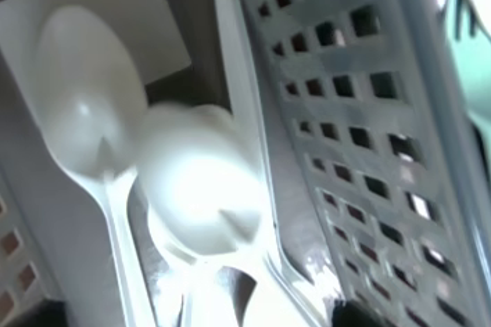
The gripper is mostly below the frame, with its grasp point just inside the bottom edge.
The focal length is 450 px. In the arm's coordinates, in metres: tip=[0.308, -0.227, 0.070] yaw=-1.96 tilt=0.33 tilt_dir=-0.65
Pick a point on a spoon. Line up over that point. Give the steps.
Spoon: pixel (88, 94)
Going straight down, the gripper lands at: (175, 230)
Gap right in the picture ≈ -0.030 m
Gap up in the picture ≈ 0.049 m
Picture right, in the arm's axes = (cos(yaw), sin(yaw)) = (cos(-1.96), sin(-1.96)) = (-0.379, -0.925)
Picture up, in the arm's axes = (-sin(yaw), cos(yaw)) = (0.925, -0.379)
Move = gap right × picture right + gap up × picture up = -0.030 × (-0.379, -0.925) + 0.049 × (0.925, -0.379) = (0.057, 0.009) m
New position = tip + move = (0.308, -0.227) + (0.057, 0.009) = (0.365, -0.218) m
Distance to move = √(0.057² + 0.009²) = 0.058 m
Lined up before the move (within 0.02 m)? 0.058 ≥ 0.02, so no
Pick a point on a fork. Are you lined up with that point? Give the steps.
Fork: pixel (486, 82)
Going straight down, the gripper lands at: (175, 230)
Gap right in the picture ≈ 0.111 m
Gap up in the picture ≈ 0.055 m
Picture right, in the arm's axes = (cos(yaw), sin(yaw)) = (cos(-1.96), sin(-1.96)) = (-0.379, -0.925)
Picture up, in the arm's axes = (-sin(yaw), cos(yaw)) = (0.925, -0.379)
Move = gap right × picture right + gap up × picture up = 0.111 × (-0.379, -0.925) + 0.055 × (0.925, -0.379) = (0.009, -0.124) m
New position = tip + move = (0.308, -0.227) + (0.009, -0.124) = (0.317, -0.351) m
Distance to move = √(0.009² + (-0.124)²) = 0.124 m
Lined up (within 0.02 m)? 0.124 ≥ 0.02, so no
